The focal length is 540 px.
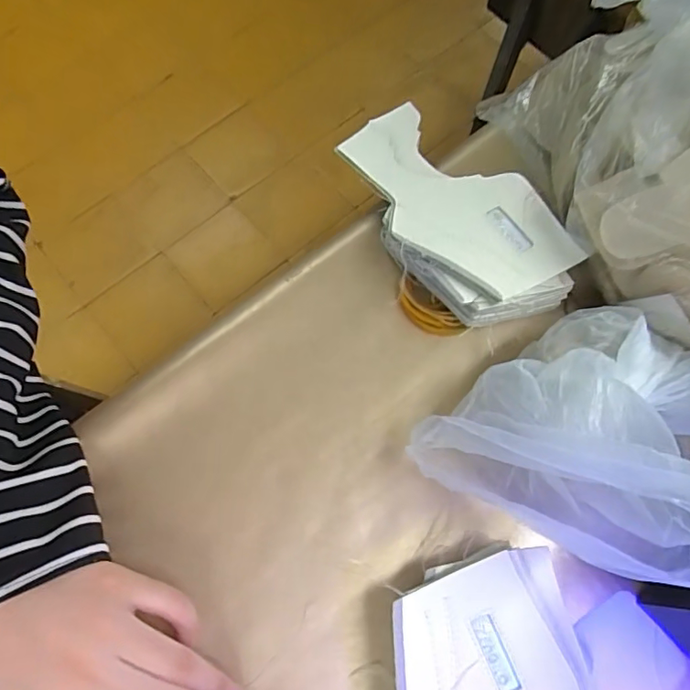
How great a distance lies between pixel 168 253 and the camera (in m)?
1.16

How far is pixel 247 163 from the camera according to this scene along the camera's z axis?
125.2 cm

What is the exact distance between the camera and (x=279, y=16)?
131.5 centimetres

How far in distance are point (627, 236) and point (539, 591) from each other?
0.619ft

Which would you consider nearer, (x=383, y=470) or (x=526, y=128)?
(x=383, y=470)

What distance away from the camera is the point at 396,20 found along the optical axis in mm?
1298

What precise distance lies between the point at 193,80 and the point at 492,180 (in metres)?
1.13

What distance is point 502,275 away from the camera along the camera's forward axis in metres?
0.32

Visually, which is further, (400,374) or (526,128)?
(526,128)

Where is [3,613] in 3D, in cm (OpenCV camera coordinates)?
(-14.6, 11.5, 21.8)

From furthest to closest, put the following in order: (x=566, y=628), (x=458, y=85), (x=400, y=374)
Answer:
(x=458, y=85), (x=400, y=374), (x=566, y=628)

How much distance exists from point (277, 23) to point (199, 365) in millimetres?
1237

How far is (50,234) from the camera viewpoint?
1.09 meters

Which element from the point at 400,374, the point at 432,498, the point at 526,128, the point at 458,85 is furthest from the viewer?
the point at 458,85

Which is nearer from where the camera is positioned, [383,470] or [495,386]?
[495,386]

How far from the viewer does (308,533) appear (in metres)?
0.31

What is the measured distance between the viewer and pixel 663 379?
0.26 metres

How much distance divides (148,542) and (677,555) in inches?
10.28

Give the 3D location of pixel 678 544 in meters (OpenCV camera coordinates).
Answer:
(0.131, 0.079, 0.211)

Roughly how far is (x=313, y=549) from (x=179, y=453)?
101 mm

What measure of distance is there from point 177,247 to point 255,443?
930mm

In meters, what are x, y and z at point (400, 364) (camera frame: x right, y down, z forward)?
(0.035, 0.013, 0.346)

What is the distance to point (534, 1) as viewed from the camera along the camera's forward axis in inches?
33.06
